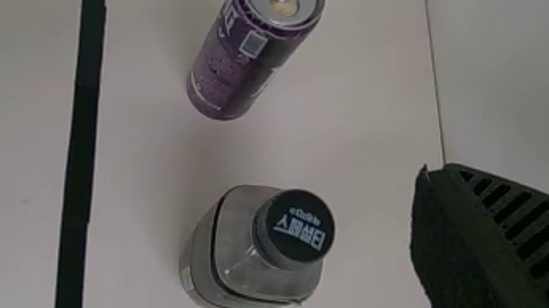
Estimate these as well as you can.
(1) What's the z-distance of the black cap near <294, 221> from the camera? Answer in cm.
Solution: ~31.9 cm.
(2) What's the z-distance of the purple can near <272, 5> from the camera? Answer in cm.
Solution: ~37.7 cm.
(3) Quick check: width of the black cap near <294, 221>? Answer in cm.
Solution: ~4.1 cm.
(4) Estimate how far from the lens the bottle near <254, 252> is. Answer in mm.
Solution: ~332 mm.
